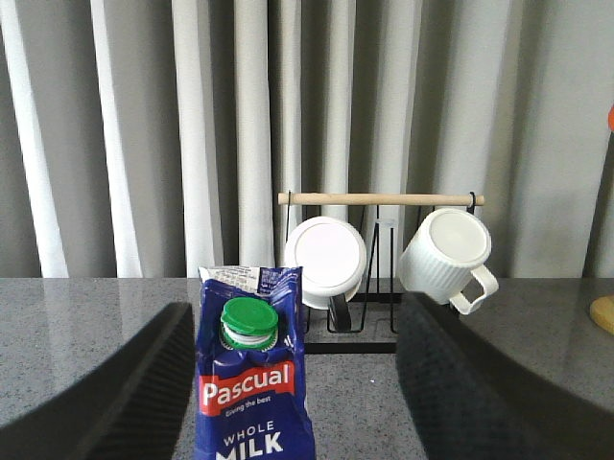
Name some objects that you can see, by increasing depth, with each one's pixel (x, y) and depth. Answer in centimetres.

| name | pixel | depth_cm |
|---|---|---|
| blue milk carton | [250, 402] | 24.6 |
| white mug | [331, 253] | 48.2 |
| white mug | [451, 246] | 49.6 |
| black dish rack | [373, 309] | 63.3 |

